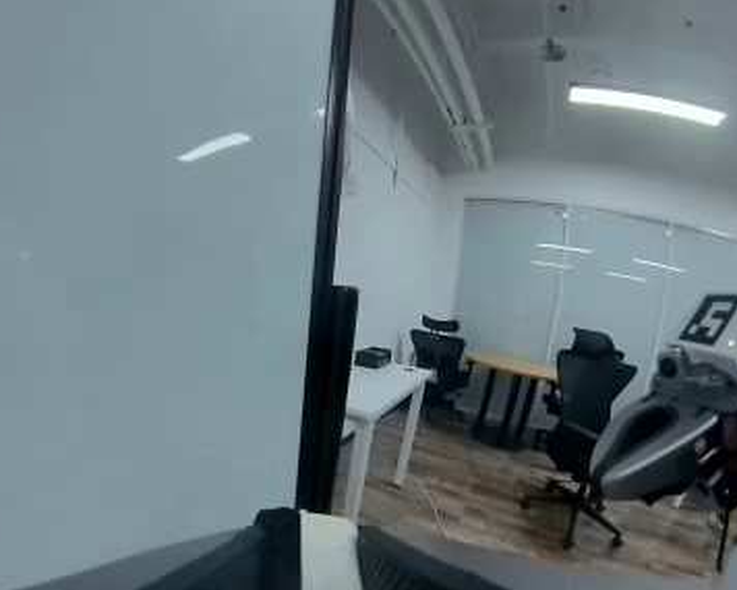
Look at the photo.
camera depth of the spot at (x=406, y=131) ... 279.3 cm
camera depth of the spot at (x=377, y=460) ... 212.1 cm
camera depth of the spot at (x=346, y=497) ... 111.9 cm
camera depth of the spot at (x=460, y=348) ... 301.0 cm
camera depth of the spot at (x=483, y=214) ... 370.3 cm
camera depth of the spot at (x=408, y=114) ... 283.4 cm
